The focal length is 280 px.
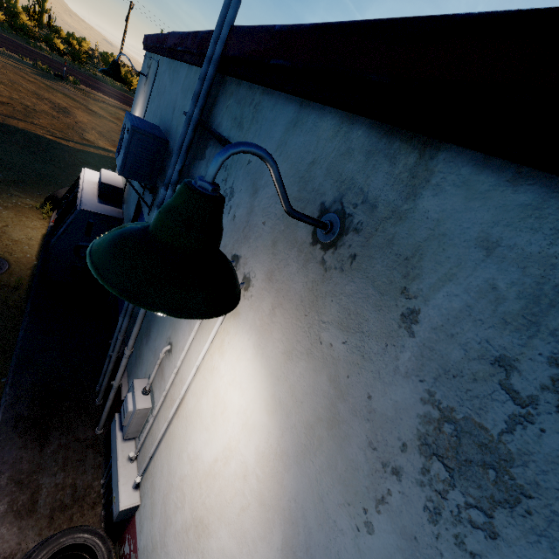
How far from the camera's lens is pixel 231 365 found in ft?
4.83

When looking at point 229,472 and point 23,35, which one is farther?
point 23,35

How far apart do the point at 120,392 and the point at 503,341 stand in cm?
373

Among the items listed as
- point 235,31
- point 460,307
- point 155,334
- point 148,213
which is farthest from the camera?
point 148,213

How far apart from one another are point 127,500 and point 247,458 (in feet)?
5.48

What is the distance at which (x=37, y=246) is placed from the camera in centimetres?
553

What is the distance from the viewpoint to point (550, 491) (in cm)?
53

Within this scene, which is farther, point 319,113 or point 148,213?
point 148,213

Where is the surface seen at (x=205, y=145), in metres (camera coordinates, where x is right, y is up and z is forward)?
(-0.60, 1.09, 2.27)

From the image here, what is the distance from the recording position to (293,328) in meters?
1.15

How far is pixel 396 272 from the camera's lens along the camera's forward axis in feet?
2.76

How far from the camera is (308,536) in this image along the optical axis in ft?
3.10

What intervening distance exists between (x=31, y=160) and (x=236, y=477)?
454 inches

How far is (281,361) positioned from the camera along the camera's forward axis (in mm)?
1178

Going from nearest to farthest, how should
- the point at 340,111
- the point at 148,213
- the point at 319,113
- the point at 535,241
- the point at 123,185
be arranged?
the point at 535,241 < the point at 340,111 < the point at 319,113 < the point at 148,213 < the point at 123,185

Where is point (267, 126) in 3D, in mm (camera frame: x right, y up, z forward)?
(-66, 852, 1553)

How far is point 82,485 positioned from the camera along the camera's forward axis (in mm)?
2900

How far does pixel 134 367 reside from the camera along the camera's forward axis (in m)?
2.95

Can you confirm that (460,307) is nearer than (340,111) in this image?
Yes

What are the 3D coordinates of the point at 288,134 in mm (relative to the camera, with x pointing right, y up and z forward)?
(45, 715, 1383)

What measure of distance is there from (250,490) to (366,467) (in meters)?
0.65

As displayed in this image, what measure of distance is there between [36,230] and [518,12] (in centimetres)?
778

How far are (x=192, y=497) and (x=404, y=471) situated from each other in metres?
1.39
